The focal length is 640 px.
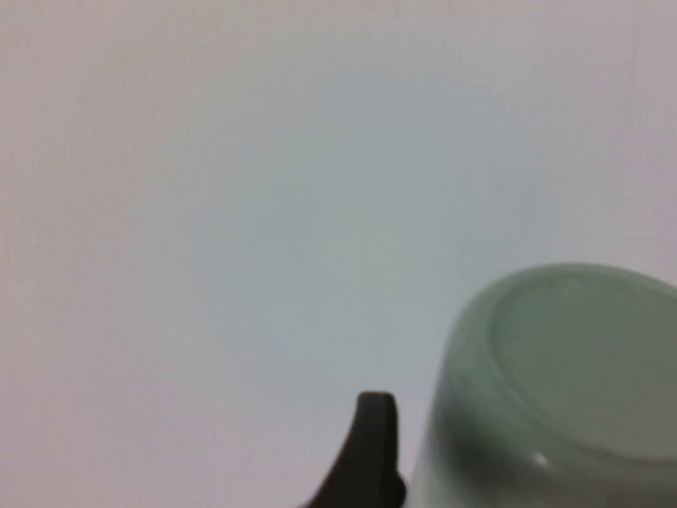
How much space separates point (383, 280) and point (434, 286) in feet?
0.108

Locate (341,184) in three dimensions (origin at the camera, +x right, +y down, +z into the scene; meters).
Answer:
(0.007, -0.049, 0.408)

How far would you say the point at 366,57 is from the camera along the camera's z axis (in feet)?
1.294

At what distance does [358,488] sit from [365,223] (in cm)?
33.2

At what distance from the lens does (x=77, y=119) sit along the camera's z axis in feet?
1.346

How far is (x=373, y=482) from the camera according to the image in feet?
0.281

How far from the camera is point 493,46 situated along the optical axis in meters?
0.389

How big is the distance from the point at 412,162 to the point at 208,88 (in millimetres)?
136

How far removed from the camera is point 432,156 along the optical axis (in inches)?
15.84

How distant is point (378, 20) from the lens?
390mm

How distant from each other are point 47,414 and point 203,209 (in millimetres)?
182

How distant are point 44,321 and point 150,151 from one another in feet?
0.449

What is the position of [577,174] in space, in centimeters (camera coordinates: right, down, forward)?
(15.3, -5.4, 39.8)

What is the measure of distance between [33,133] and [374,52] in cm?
22.3

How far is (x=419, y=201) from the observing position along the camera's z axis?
0.407 metres

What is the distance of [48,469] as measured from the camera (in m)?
0.450

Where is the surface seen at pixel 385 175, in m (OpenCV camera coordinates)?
(0.035, -0.055, 0.406)

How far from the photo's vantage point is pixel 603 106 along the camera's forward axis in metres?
0.390
